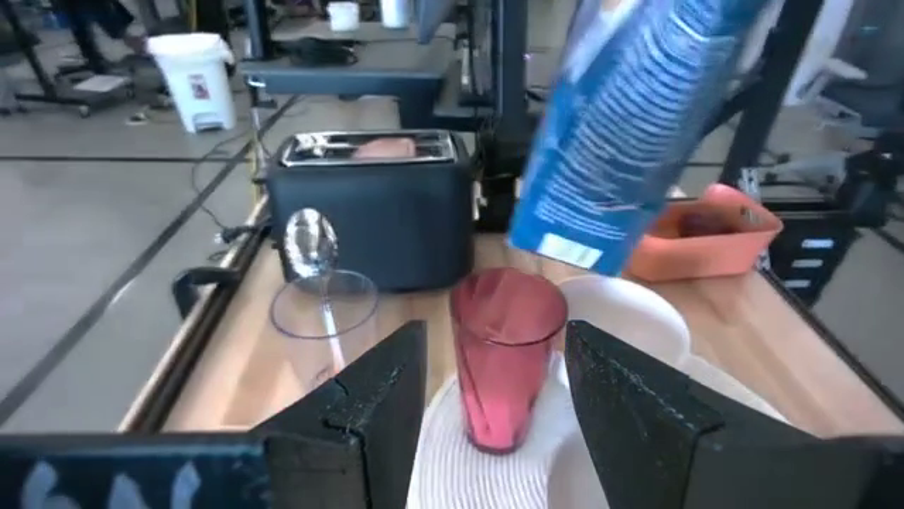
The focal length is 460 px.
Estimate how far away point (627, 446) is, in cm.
7.5
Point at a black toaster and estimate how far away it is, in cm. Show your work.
Location: (377, 205)
Endpoints: (270, 211), (472, 211)
Size in pixels = 472 - 270 = 202 px
Physical size ≈ 23.3 cm
Distance from the camera = focal length · physical size / size in pixels = 460 · 23.3 / 202 = 53.1 cm
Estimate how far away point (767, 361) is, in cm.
51.2
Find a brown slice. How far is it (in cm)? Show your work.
Location: (384, 144)
Endpoints: (357, 149), (414, 147)
Size in pixels = √((414 - 357)² + (149 - 147)²) = 57 px
Physical size ≈ 6.6 cm
Distance from the camera = focal length · physical size / size in pixels = 460 · 6.6 / 57 = 53.3 cm
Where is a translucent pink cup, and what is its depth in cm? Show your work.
Location: (503, 352)
Endpoints: (456, 361), (548, 361)
Size in pixels = 548 - 456 = 92 px
Physical size ≈ 7.0 cm
Distance from the camera = focal length · physical size / size in pixels = 460 · 7.0 / 92 = 35.0 cm
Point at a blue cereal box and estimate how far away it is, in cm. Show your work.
Location: (637, 127)
Endpoints: (555, 87), (696, 147)
Size in pixels = √((696 - 555)² + (147 - 87)²) = 153 px
Physical size ≈ 6.5 cm
Distance from the camera = focal length · physical size / size in pixels = 460 · 6.5 / 153 = 19.5 cm
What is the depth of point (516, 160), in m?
0.647
